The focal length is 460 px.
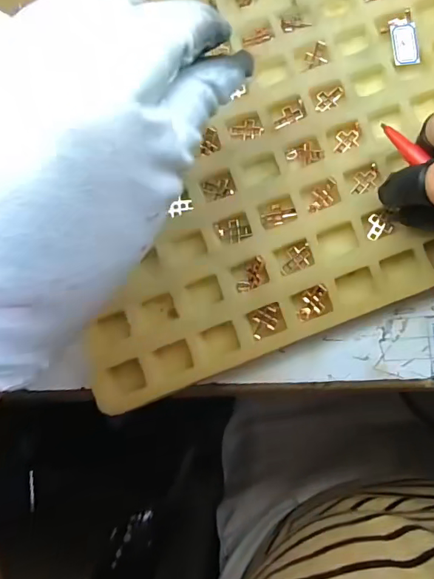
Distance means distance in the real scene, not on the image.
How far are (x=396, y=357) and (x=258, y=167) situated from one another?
12.9 centimetres

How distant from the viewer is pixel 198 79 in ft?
0.50

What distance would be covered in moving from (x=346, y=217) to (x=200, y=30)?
0.402 ft

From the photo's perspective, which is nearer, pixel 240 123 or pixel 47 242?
pixel 47 242

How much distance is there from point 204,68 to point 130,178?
0.170 ft

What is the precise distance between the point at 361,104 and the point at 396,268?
0.307ft

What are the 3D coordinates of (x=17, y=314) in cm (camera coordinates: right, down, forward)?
(-4.6, 0.4, 13.2)

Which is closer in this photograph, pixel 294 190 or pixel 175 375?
pixel 294 190

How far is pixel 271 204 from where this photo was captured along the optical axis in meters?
0.25

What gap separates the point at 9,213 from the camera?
12.2 centimetres

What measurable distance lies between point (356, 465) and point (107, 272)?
0.36 meters

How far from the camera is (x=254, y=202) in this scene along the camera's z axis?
0.25 metres

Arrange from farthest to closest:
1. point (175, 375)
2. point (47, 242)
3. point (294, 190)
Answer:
point (175, 375) → point (294, 190) → point (47, 242)

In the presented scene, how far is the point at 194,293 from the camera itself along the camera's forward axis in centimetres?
25.9

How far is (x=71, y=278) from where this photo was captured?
5.31 inches

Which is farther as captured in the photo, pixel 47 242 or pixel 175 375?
pixel 175 375

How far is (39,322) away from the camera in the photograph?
0.13m

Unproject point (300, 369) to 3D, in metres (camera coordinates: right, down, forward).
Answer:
(0.048, 0.041, 0.252)

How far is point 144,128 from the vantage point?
127 mm

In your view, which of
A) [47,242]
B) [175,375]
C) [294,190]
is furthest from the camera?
[175,375]

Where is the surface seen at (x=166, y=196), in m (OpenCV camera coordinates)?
(-0.014, -0.031, 0.150)

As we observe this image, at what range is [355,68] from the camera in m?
0.23

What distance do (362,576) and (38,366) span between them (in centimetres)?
17.9
